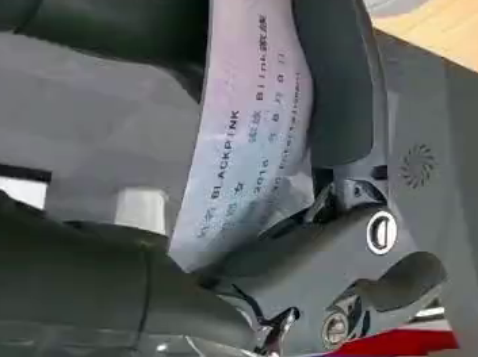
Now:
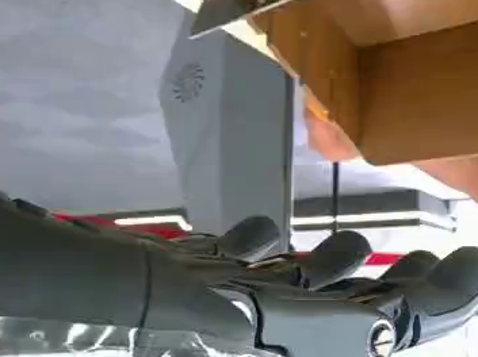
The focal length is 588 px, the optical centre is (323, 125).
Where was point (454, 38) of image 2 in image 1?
out of view
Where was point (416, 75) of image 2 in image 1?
out of view
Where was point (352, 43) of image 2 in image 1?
out of view
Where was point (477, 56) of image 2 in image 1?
out of view
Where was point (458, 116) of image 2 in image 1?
out of view
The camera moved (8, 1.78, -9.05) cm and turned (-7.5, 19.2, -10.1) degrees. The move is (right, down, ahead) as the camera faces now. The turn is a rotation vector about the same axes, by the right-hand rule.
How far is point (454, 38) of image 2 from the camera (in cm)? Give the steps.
Match in image 1: out of view, so can't triangulate
Depth ≈ 26.9 cm
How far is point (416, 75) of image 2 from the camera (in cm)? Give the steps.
Match in image 1: out of view, so can't triangulate
Depth ≈ 27.5 cm
